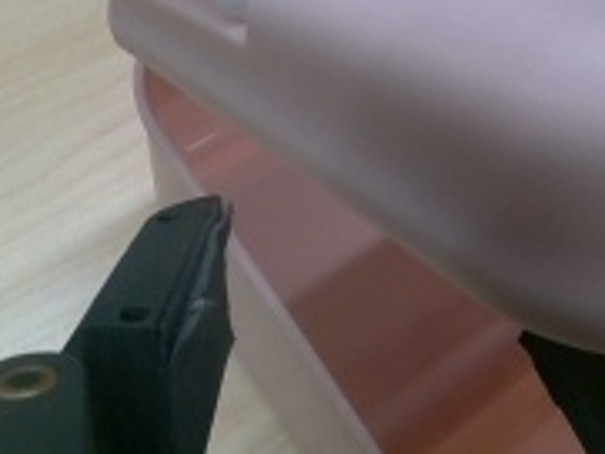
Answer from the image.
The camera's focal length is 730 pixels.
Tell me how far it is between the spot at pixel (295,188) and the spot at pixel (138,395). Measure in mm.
That's roughly 234 mm.

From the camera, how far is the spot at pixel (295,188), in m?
The camera is 0.307 m from the spot at pixel (295,188).

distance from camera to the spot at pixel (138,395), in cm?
Around 7.5 cm.

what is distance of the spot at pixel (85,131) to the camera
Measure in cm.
Depth: 30.2 cm.

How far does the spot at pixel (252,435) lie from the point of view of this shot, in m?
Maybe 0.279 m.

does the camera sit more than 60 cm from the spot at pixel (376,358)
no

